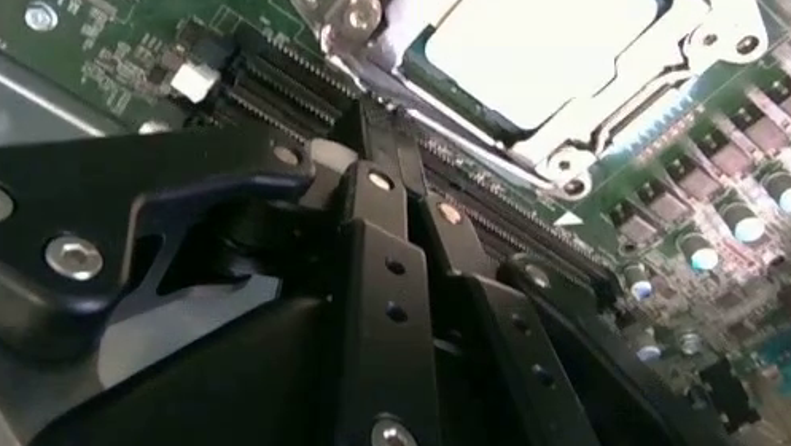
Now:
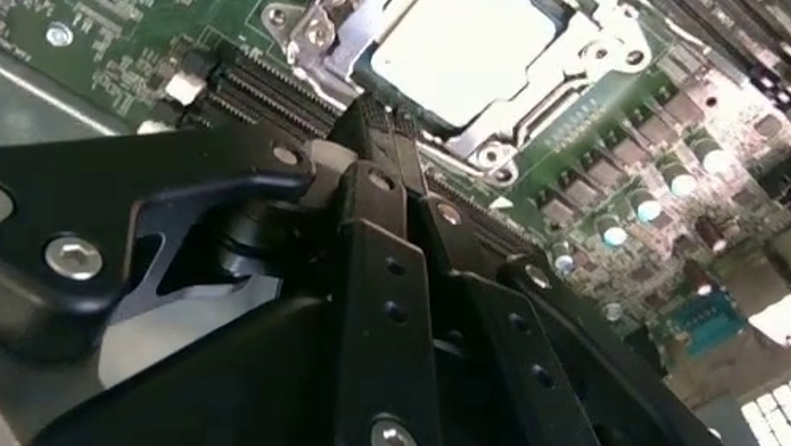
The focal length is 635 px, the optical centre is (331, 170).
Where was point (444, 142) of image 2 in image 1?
[508, 148]
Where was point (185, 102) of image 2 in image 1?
[195, 99]
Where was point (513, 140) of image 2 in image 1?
[591, 146]
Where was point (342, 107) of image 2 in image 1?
hidden
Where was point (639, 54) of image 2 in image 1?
[753, 41]
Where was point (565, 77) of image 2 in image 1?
[662, 69]
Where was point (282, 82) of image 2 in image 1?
[313, 75]
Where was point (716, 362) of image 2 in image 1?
out of view
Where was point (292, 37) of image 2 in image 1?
[326, 19]
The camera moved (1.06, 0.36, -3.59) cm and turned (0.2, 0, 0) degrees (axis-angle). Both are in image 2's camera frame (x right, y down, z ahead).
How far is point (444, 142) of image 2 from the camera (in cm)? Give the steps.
In image 1: (508, 148)
Lens distortion: small
With the camera's turn undone = (508, 148) rotated by (-0.2, 0, 0) degrees = (508, 150)
Shift in x = 508 - 444 = 64 px
Pixels from centre = 508 - 331 = 177 px
Depth = (focal length × move right - pixels from centre × move ahead) / shift = (635 × 1.06 - 177 × (-3.59)) / 64 = (673.1 - (-635.43)) / 64 = 1308.53 / 64 = 20.4 cm
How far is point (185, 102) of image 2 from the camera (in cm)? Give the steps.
In image 1: (195, 99)
Lens distortion: small
With the camera's turn undone = (195, 99) rotated by (-0.2, 0, 0) degrees = (195, 101)
Shift in x = 195 - 185 = 10 px
Pixels from centre = 195 - 331 = -136 px
Depth = (focal length × move right - pixels from centre × move ahead) / shift = (635 × 1.06 - (-136) × (-3.59)) / 10 = (673.1 - 488.24) / 10 = 184.86 / 10 = 18.5 cm
